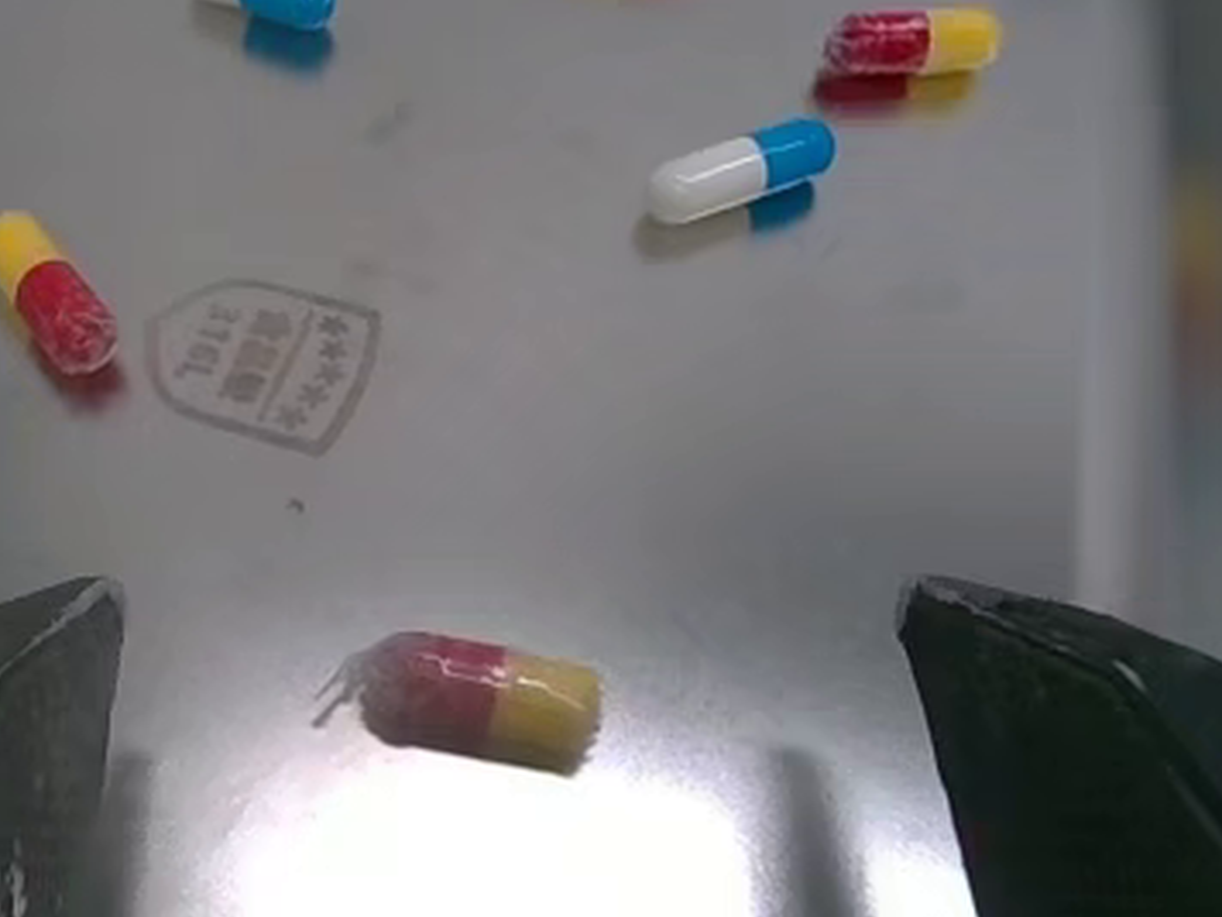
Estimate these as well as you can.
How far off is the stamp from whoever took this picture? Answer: 142 millimeters
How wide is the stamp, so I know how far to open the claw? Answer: 24 millimeters
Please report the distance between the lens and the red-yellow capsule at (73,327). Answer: 137 millimeters
